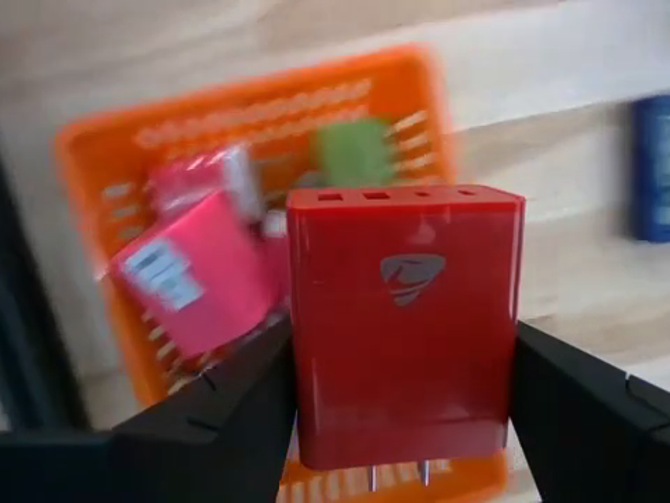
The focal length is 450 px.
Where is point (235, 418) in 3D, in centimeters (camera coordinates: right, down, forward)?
(-1.4, 2.3, 6.3)

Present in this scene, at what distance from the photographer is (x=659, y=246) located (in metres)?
0.195

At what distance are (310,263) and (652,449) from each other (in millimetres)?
58

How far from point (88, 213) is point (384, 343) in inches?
3.77

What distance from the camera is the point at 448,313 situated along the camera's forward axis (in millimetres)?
85

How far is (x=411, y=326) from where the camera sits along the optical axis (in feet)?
0.281

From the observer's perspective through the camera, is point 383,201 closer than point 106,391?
Yes

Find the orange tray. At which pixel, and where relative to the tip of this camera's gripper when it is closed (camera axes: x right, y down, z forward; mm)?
(108,155), offset (-85, -49, 32)

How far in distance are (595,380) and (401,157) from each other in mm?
105

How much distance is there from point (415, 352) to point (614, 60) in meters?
0.169

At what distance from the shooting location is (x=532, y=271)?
194mm

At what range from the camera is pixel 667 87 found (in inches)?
7.21

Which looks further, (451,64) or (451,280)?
(451,64)

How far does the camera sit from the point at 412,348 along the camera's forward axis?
0.087 m

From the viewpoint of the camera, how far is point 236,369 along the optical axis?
0.077 metres

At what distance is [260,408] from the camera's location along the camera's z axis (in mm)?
73

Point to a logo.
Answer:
(409, 271)

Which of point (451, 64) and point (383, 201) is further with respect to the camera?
point (451, 64)

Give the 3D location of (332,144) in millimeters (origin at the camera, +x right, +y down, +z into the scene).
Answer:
(0, -37, 157)
